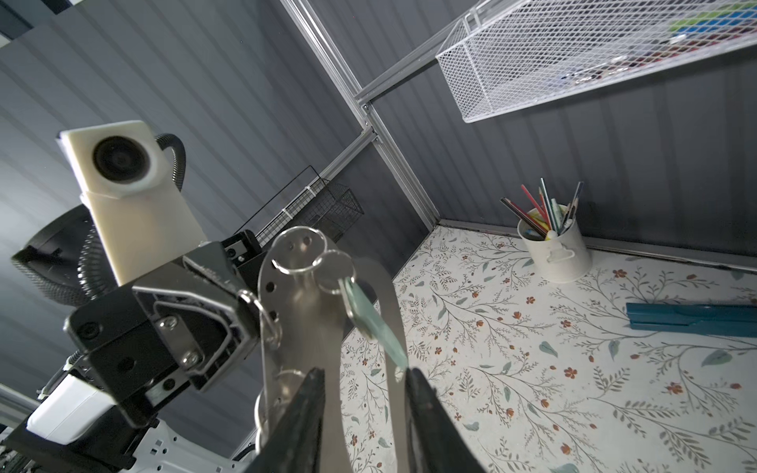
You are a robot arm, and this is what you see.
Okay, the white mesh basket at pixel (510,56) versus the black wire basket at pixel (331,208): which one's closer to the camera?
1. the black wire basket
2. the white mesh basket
2
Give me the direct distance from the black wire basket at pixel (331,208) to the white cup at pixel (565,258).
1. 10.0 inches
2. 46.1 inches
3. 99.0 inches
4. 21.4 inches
4
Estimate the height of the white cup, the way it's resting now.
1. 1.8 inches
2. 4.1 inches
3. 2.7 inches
2
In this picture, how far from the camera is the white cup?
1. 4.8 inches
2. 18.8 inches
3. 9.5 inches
2
